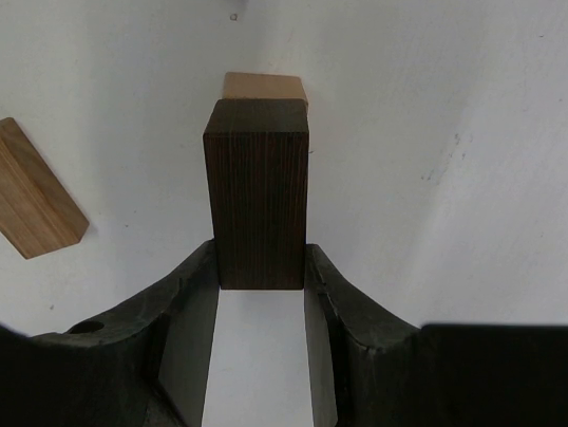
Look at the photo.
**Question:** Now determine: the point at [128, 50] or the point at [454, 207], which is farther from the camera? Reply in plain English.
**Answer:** The point at [454, 207] lies farther out.

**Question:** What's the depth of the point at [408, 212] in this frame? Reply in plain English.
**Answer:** Maybe 20.8 cm.

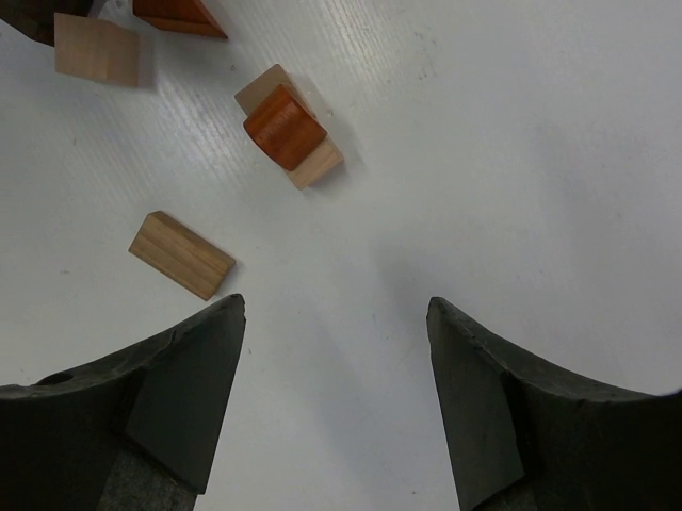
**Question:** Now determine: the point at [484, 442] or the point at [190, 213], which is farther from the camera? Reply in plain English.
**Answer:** The point at [190, 213] lies farther out.

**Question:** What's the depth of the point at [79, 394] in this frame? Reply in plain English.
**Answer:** Maybe 6.2 cm.

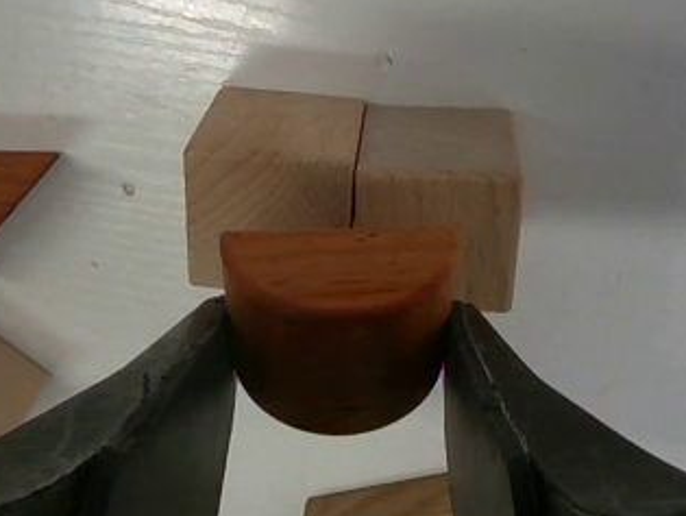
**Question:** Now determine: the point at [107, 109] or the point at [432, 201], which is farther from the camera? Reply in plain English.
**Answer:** The point at [107, 109] lies farther out.

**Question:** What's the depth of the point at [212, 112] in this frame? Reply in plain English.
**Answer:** Maybe 16.3 cm.

